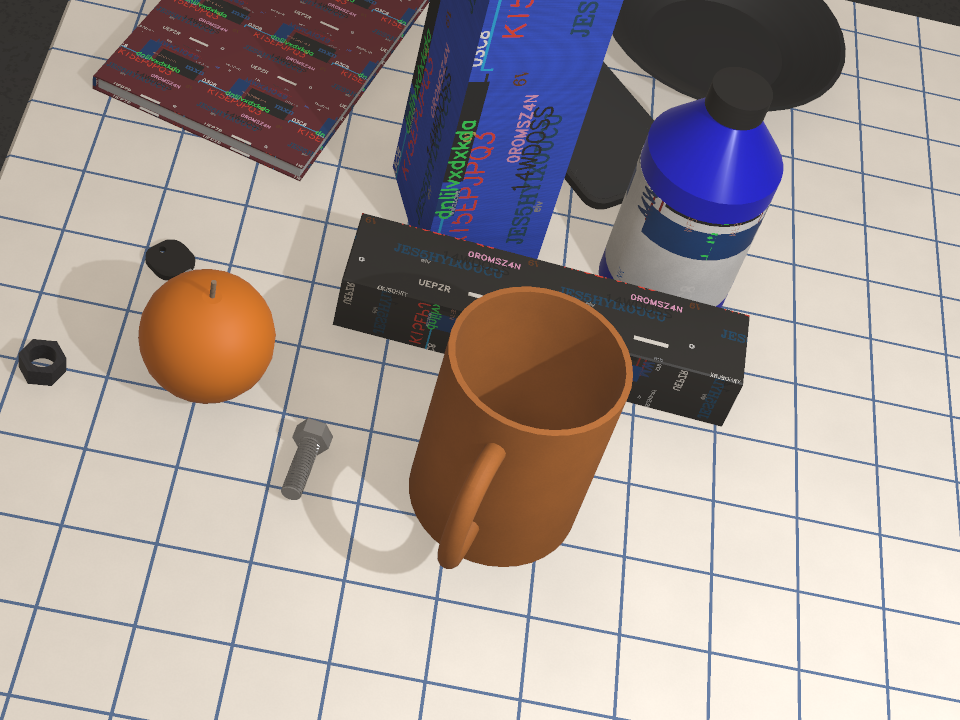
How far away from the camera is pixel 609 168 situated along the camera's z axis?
3.241 ft

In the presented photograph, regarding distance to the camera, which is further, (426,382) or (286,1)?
(286,1)

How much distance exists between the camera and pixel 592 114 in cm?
101.3

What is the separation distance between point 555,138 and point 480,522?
20.0cm

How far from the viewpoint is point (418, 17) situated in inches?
41.25

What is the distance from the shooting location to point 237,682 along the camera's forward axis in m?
0.76

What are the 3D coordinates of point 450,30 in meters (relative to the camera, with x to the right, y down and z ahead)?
(-0.014, -0.157, 0.846)

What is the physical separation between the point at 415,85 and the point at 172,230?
0.14m

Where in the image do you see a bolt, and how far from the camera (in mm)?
(305, 455), 823 mm

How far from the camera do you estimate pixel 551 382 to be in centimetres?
83.2

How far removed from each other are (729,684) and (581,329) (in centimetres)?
17.5

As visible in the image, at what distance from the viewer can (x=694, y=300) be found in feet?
2.99

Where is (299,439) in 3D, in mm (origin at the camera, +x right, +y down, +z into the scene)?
(-85, 37, 833)

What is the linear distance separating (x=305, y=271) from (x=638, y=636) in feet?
0.84

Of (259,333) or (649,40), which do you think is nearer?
(259,333)

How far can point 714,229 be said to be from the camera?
0.87 meters

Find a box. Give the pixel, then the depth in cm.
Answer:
[452,272], 87.8 cm

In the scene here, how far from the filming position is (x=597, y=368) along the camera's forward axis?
80.2 cm

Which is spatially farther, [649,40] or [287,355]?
[649,40]
